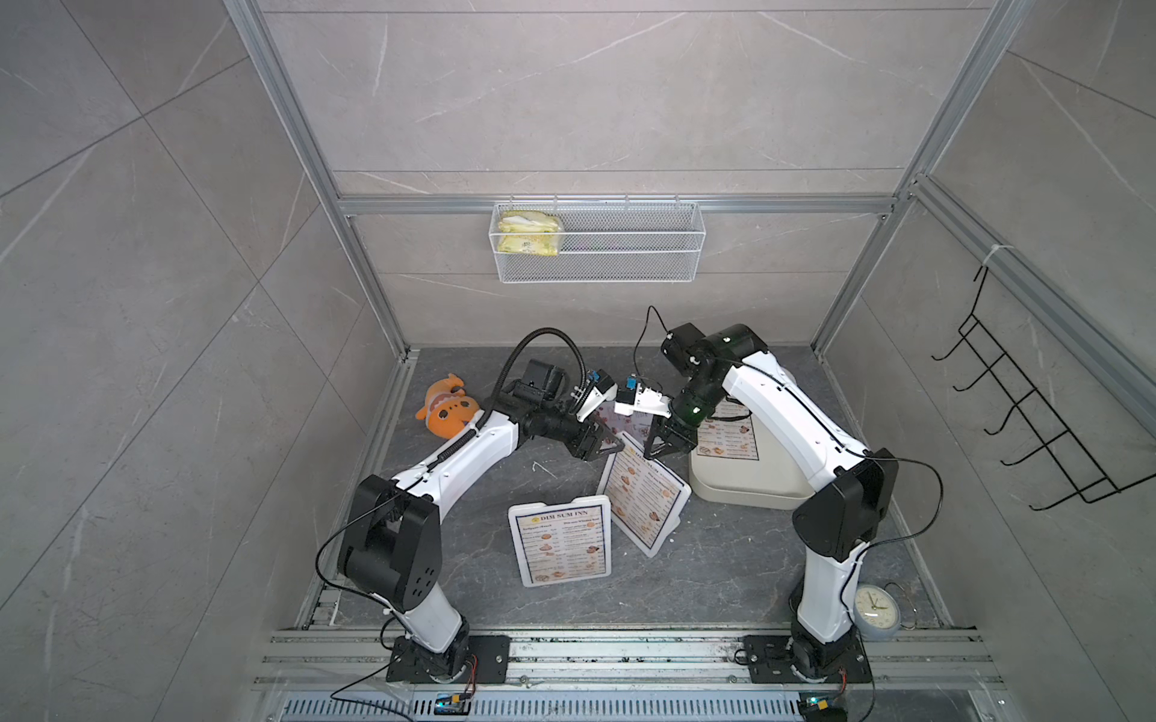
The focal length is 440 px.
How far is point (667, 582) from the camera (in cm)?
83.9
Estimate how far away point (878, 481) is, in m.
0.52
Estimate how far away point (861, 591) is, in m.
0.78
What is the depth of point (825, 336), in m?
1.22
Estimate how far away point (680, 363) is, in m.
0.69
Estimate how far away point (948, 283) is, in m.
0.86
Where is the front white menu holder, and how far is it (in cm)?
(561, 543), 76.5 cm
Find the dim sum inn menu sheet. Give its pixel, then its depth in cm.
(568, 544), 76.7 cm
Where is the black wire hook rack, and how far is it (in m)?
(973, 329), 0.773 m
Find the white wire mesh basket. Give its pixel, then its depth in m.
(533, 242), 0.885 m
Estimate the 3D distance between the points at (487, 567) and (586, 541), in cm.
23.1
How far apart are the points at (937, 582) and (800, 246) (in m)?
0.76
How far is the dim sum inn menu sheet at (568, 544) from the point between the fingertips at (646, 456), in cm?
20.5
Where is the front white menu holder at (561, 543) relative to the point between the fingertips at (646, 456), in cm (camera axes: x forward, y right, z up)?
0.0, -14.8, -15.0
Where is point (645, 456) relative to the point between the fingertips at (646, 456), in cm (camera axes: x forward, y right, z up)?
-0.9, -0.3, 0.3
